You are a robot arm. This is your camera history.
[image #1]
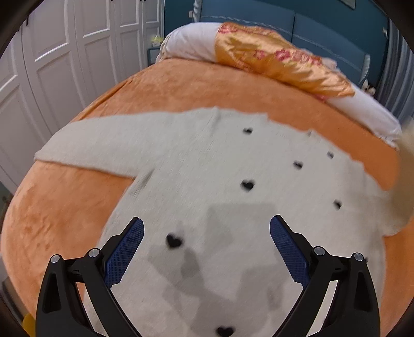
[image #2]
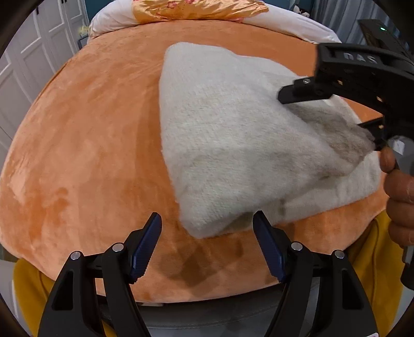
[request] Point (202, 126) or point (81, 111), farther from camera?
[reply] Point (81, 111)
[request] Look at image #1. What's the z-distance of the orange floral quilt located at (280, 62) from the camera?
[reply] 56.1 cm
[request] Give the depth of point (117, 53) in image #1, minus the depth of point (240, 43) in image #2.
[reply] 55.8 cm
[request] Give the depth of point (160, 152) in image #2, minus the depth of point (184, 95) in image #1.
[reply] -24.8 cm
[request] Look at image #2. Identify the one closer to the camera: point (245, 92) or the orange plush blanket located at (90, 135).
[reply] Point (245, 92)
